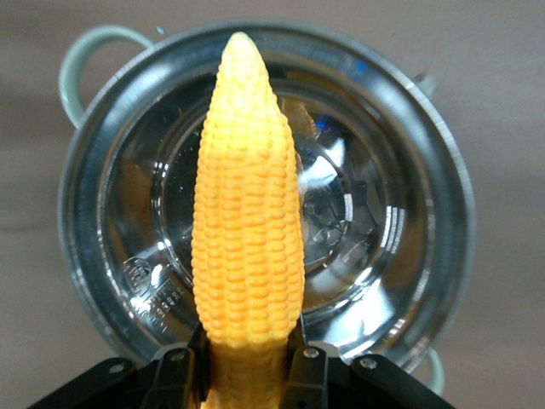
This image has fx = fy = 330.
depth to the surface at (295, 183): 139 mm.
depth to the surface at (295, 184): 139 mm.
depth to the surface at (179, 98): 205 mm.
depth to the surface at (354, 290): 238 mm.
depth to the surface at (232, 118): 129 mm.
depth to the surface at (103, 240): 220 mm.
